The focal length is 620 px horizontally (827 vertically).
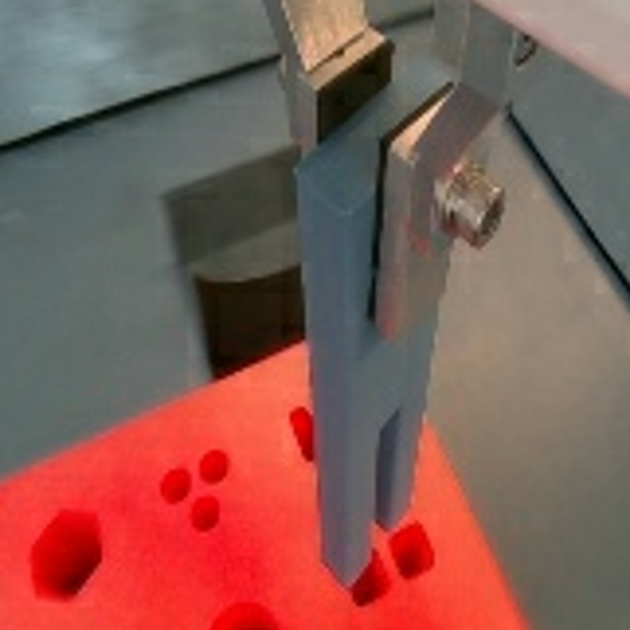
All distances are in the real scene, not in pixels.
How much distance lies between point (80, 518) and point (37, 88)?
12.85 inches

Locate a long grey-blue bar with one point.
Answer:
(365, 358)

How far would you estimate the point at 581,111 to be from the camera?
0.495 meters

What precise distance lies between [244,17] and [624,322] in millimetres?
359

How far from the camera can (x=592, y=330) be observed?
1.355 ft

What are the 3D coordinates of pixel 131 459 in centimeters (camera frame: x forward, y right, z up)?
(31.7, -9.5, -5.7)

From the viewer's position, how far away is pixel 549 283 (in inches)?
17.11

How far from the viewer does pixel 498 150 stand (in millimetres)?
504

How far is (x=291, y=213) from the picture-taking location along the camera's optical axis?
452mm

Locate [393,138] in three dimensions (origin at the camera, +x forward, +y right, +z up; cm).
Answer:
(12.9, 1.6, 2.7)

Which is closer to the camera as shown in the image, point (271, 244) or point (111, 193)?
point (271, 244)

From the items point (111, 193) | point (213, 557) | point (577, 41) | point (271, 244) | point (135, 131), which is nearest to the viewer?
point (577, 41)

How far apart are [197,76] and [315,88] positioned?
1.469 ft

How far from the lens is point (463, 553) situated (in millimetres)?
288

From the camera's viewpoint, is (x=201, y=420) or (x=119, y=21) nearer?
(x=201, y=420)

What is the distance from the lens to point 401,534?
299 mm

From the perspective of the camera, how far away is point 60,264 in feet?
1.478

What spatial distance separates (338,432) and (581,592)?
9.04 inches
